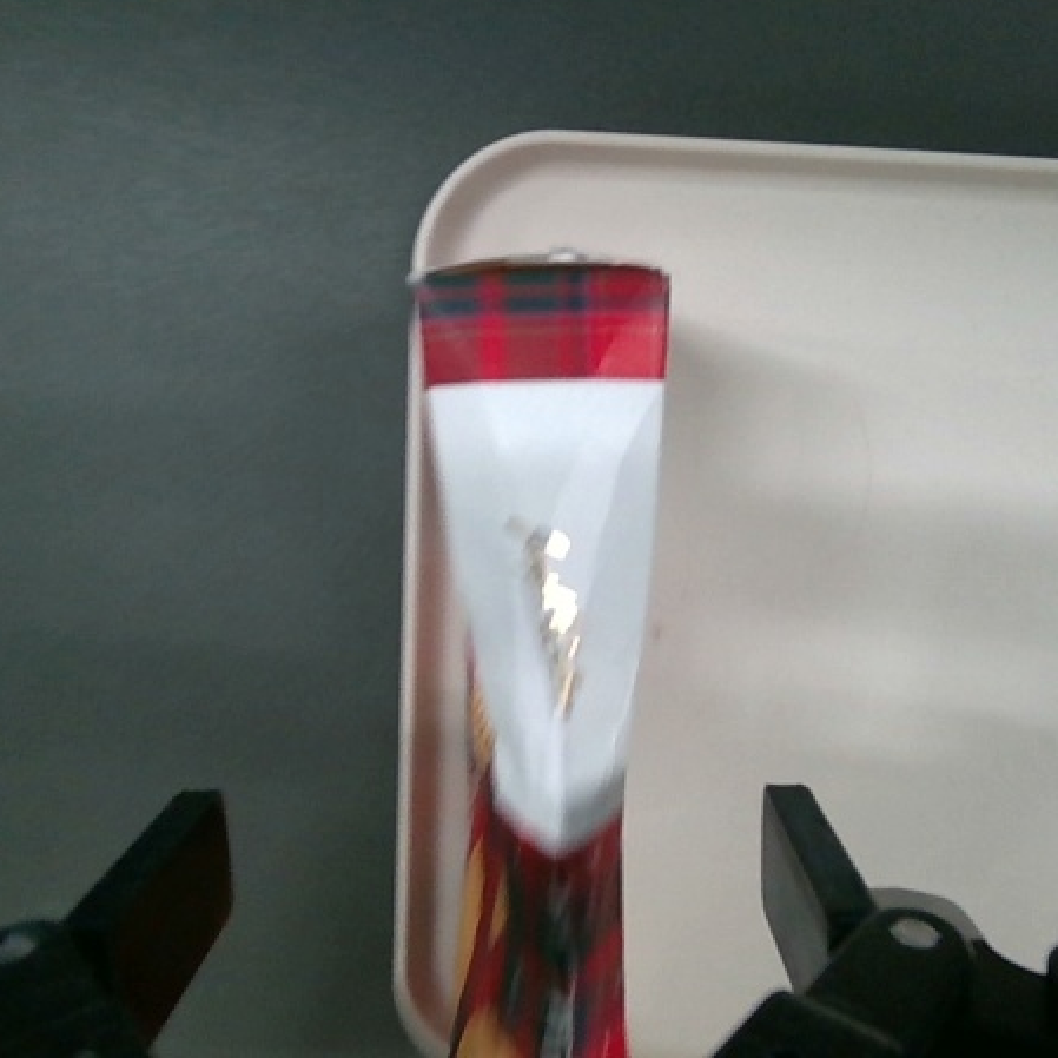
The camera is 24.5 centimetres above the table.
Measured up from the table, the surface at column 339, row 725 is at 0.0 centimetres.
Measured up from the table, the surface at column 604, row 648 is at 10.9 centimetres.
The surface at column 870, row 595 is 0.0 centimetres above the table.
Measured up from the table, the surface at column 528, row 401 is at 10.4 centimetres.
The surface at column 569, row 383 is 10.4 centimetres above the table.
